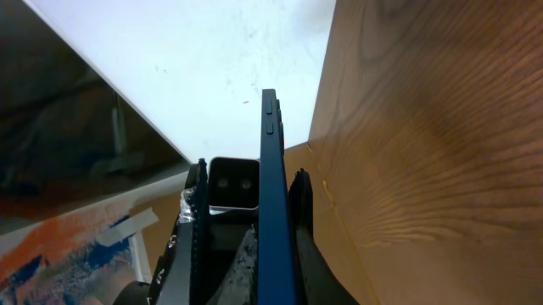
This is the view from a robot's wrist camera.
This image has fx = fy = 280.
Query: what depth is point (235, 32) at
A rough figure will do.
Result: 16 inches
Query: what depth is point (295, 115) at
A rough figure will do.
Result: 27 inches
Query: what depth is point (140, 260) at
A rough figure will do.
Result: 30 inches
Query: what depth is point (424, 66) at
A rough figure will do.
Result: 11 inches
